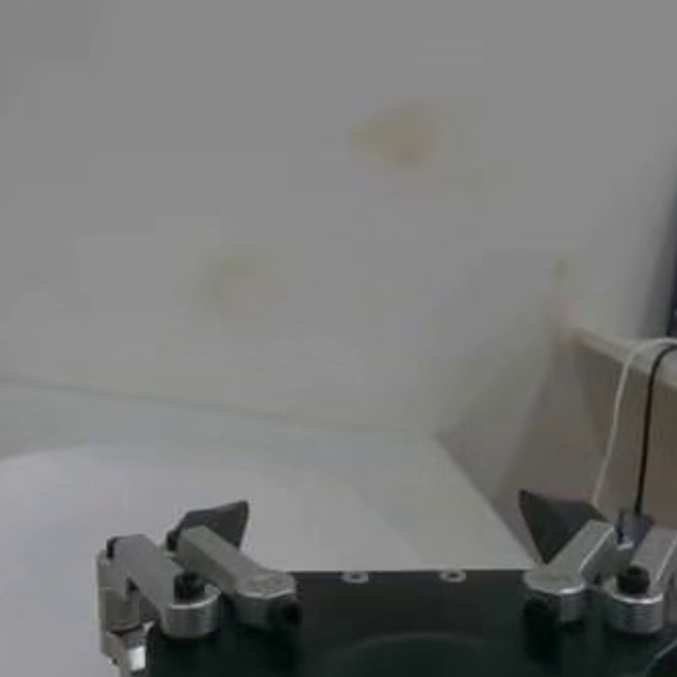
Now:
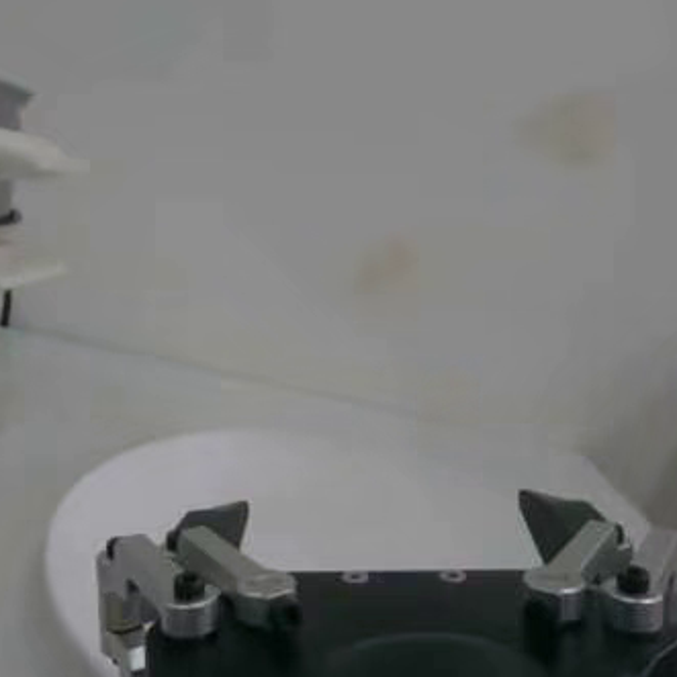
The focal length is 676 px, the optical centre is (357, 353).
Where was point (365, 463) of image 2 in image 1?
[203, 467]
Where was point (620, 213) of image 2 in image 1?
[452, 214]
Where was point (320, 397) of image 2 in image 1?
[177, 407]
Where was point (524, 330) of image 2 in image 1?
[372, 328]
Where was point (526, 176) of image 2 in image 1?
[360, 183]
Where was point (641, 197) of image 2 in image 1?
[469, 198]
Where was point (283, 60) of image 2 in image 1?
[113, 80]
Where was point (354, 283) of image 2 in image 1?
[203, 293]
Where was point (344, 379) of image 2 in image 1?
[202, 387]
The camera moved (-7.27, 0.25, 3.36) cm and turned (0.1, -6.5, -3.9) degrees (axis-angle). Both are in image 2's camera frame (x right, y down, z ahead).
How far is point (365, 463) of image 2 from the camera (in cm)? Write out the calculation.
Same point in image 1: (203, 467)
Lens distortion: small
Corrected for the turn = (203, 467) rotated by (-0.1, 6.5, 3.9) degrees = (275, 458)
Shift in x = 275 - 365 = -90 px
Pixels from centre = 275 - 357 = -82 px
Depth = (focal length * move right - pixels from centre * move ahead) / shift = (676 * (-7.27) - (-82) * 3.36) / (-90) = (-4914.52 - (-275.52)) / (-90) = -4639 / (-90) = 51.5 cm
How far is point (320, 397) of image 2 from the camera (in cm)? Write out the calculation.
Same point in image 1: (177, 407)
Lens distortion: small
Corrected for the turn = (177, 407) rotated by (-0.1, 6.5, 3.9) degrees = (254, 397)
Shift in x = 254 - 320 = -66 px
Pixels from centre = 254 - 357 = -103 px
Depth = (focal length * move right - pixels from centre * move ahead) / shift = (676 * (-7.27) - (-103) * 3.36) / (-66) = (-4914.52 - (-346.08)) / (-66) = -4568.44 / (-66) = 69.2 cm
